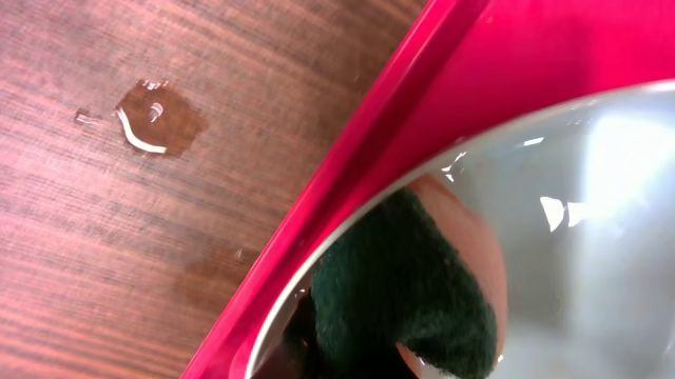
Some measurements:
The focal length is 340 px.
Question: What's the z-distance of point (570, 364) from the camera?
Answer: 12.0 centimeters or so.

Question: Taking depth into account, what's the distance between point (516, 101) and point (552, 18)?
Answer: Close to 1.9 centimeters.

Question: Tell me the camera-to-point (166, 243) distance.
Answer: 9.5 centimeters, roughly.

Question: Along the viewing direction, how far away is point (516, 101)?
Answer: About 8.1 centimeters.

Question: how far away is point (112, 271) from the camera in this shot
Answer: Looks like 9.8 centimeters.

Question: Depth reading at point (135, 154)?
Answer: Somewhere near 8.4 centimeters.

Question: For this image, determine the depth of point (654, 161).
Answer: About 8.8 centimeters.

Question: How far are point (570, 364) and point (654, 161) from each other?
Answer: About 7.7 centimeters apart.

